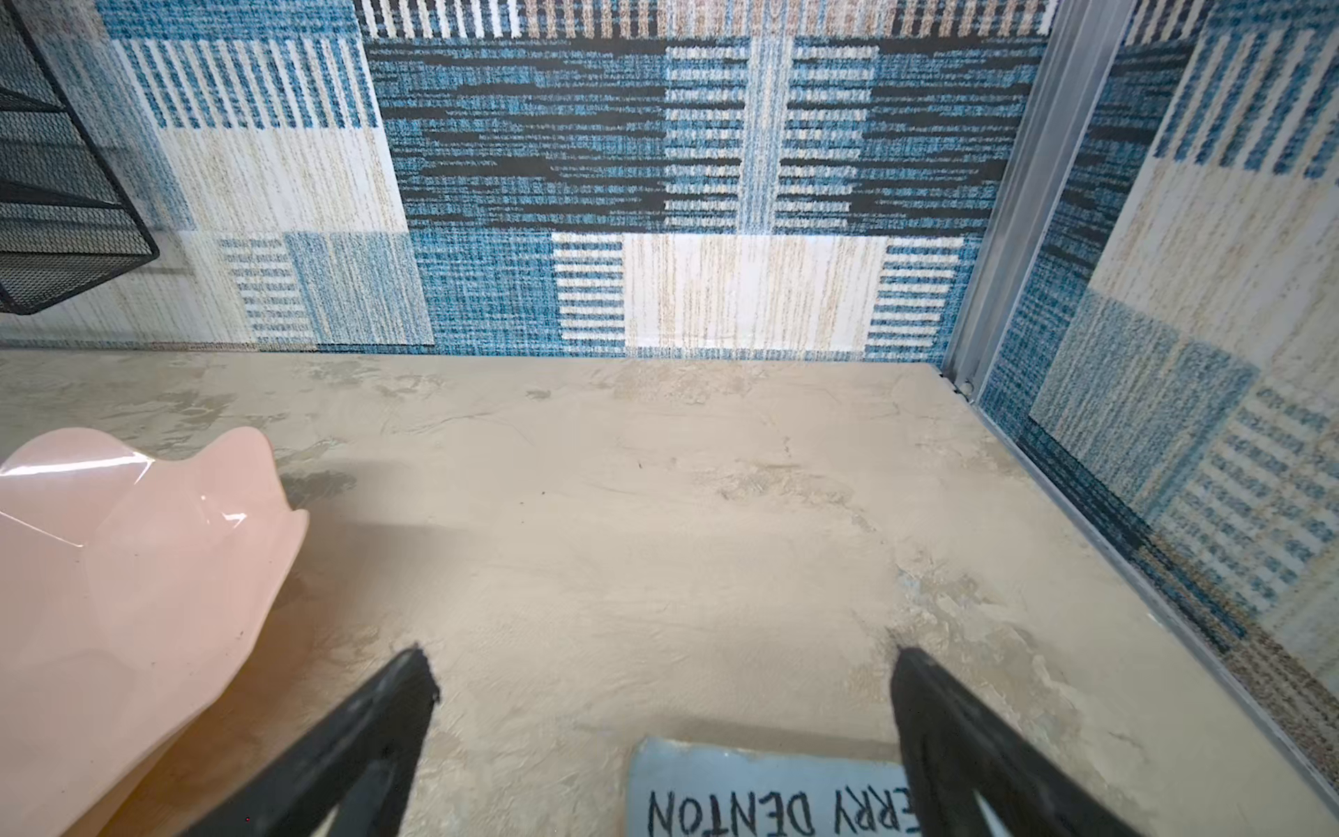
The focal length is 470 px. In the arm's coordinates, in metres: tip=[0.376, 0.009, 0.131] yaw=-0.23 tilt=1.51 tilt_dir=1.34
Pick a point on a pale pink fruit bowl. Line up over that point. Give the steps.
Pale pink fruit bowl: at (146, 550)
Spot straight below the gripper: below the image
Error right in the image ≈ -0.271 m
Error up in the image ≈ 0.129 m
Image right, in the arm's axes = (cos(yaw), sin(yaw)) = (cos(-0.23), sin(-0.23)) = (0.974, -0.228)
Image up, in the arm's axes = (-sin(yaw), cos(yaw)) = (0.228, 0.974)
Move = error right × image right + error up × image up = -0.271 × (0.974, -0.228) + 0.129 × (0.228, 0.974) = (-0.235, 0.187) m
New position = tip + move = (0.376, 0.009) + (-0.235, 0.187) = (0.141, 0.196) m
Distance to move = √((-0.235)² + 0.187²) = 0.300 m
Lined up to begin with (within 0.02 m)? 0.300 ≥ 0.02, so no
